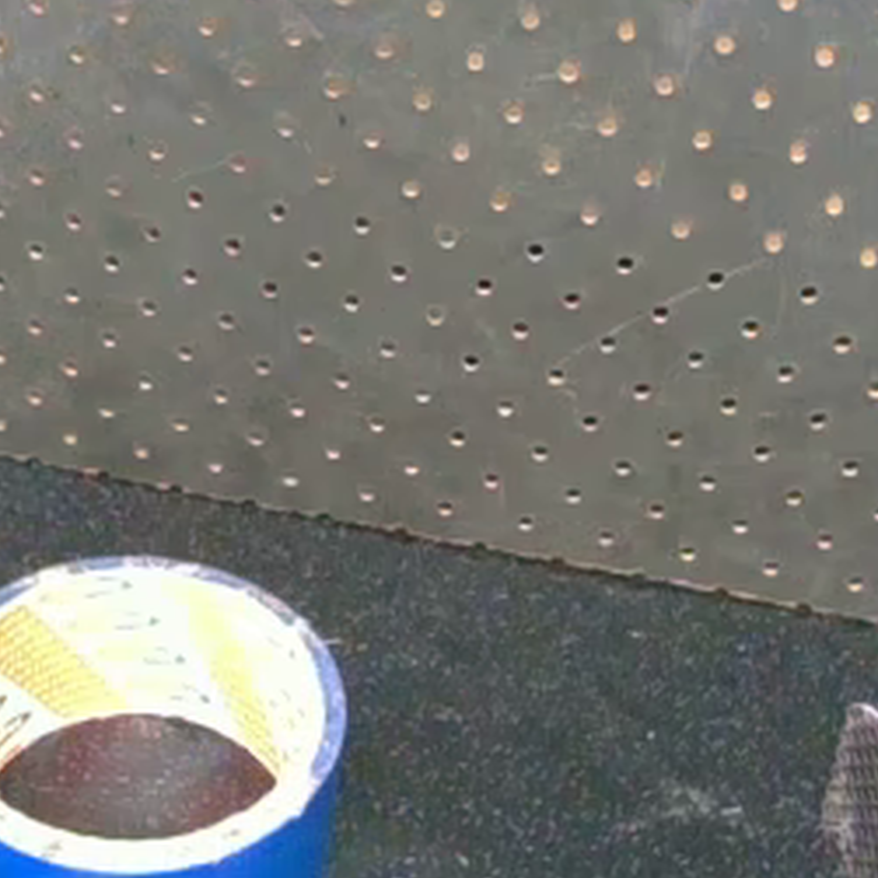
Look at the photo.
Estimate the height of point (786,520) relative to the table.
It's 3.1 cm up.

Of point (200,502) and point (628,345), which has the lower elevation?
Point (200,502) is lower.

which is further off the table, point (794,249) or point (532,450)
Point (794,249) is higher.

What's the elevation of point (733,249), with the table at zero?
It's 11.3 cm up.

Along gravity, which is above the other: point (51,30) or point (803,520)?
Point (51,30) is higher.

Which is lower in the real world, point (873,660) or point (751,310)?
Point (873,660) is lower.

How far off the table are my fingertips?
The tips are 15.4 cm up.

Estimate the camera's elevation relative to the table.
The camera is at 23.0 cm.

